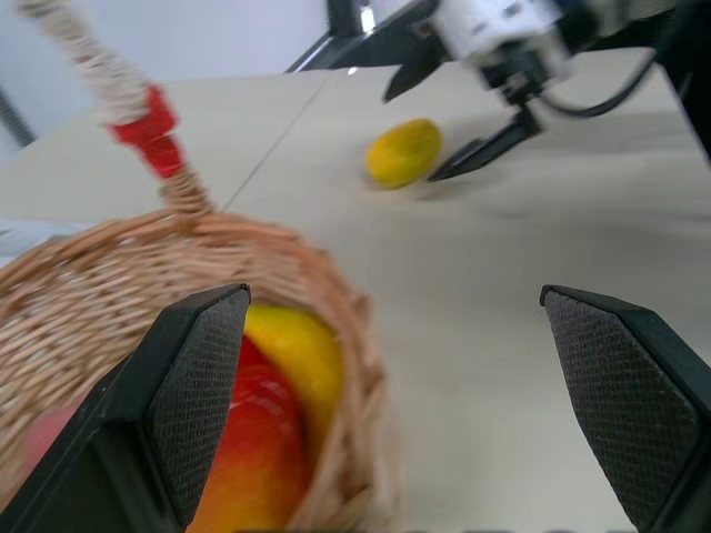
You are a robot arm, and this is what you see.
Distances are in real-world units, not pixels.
How far is point (272, 303) to point (152, 255)?
Answer:
65 millimetres
Is distance camera to point (272, 303) smaller than 400 millimetres? Yes or no?
Answer:
yes
Which sits closer to the camera, point (152, 255) or point (332, 390), in this frame?
Answer:
point (332, 390)
Range to point (196, 359)?
Answer:
72 millimetres
depth check: point (217, 231) beyond point (557, 66)? Yes or no?
Answer:
no
Distance from camera to point (473, 31): does it exceed 100 millimetres? Yes or no?
Answer:
yes
